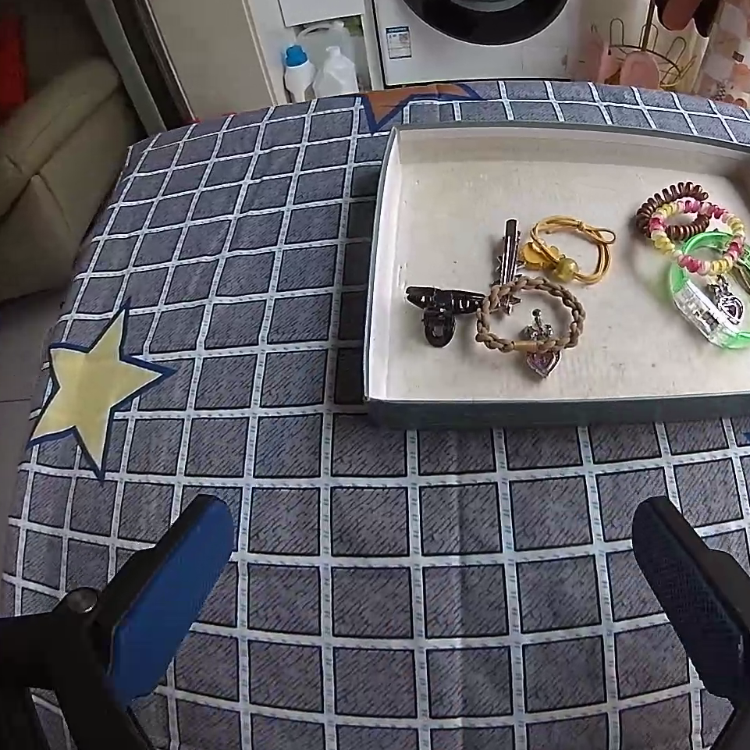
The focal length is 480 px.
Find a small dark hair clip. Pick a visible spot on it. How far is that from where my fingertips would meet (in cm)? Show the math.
Where the fingertips would meet: pixel (431, 485), depth ≈ 13.1 cm
Small dark hair clip: pixel (442, 307), depth ≈ 25.2 cm
Forward = object depth − fingertip depth = 25.2 − 13.1 = 12.1 cm
Right of the fingertips ≈ 0.6 cm
Down from the fingertips ≈ -6.2 cm
Straight-line distance = √(forward² + right² + down²) = √(12.1² + 0.6² + (-6.2)²) = 13.6 cm
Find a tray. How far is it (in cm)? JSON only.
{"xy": [450, 184], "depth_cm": 32.2}
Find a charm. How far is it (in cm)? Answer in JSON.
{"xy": [542, 364], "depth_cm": 24.6}
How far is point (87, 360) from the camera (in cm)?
27.5
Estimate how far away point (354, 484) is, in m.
0.227
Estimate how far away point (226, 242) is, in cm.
31.5
